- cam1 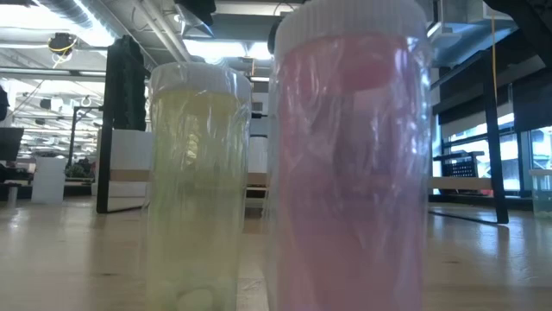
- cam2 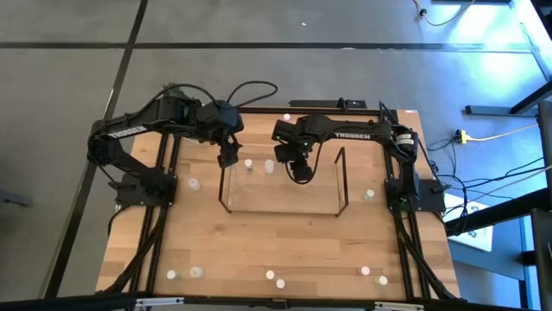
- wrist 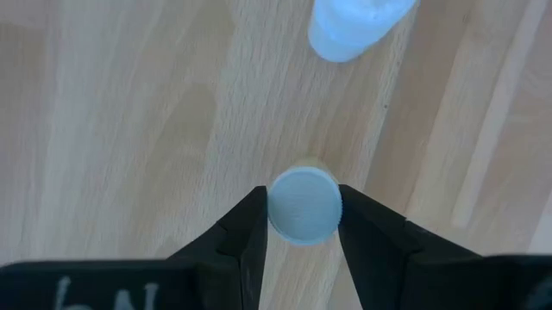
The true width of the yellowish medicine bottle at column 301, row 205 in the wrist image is 3 centimeters.
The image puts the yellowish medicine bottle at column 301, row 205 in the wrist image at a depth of 10 centimeters.
